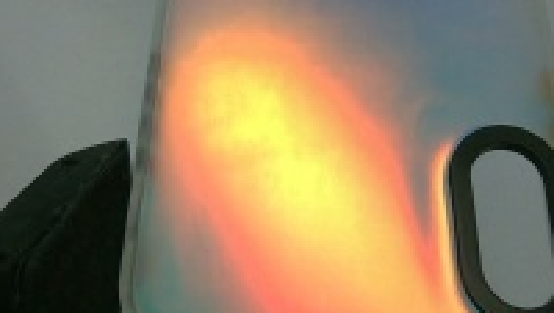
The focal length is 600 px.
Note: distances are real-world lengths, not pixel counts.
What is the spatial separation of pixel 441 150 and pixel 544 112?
1.7cm

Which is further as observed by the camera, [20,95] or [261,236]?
[20,95]

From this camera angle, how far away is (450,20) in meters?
0.095

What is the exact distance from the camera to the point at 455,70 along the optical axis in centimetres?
9.0

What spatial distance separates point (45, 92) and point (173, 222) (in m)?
0.135

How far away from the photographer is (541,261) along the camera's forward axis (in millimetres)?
175

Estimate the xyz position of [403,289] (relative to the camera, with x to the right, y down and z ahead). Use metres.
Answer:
(0.016, 0.017, 0.077)

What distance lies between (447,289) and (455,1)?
0.047 meters

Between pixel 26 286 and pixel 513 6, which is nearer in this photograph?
pixel 26 286

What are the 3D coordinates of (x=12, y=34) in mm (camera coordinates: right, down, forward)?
(-90, -42, 208)

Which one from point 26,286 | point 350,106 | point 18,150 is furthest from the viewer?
point 18,150

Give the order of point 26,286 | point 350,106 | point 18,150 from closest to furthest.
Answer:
point 26,286 < point 350,106 < point 18,150

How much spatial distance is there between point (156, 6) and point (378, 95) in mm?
142

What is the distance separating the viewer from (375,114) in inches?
3.46

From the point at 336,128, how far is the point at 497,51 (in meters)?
0.029

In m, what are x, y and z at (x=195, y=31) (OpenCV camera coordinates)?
(-0.013, -0.020, 0.096)

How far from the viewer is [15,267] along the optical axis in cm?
6.6

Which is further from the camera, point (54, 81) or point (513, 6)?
point (54, 81)

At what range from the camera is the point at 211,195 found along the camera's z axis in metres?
0.085

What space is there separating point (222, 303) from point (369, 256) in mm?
20

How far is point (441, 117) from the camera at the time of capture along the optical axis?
0.286 feet

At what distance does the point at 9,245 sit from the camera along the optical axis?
0.228ft

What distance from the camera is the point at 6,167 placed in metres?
0.190
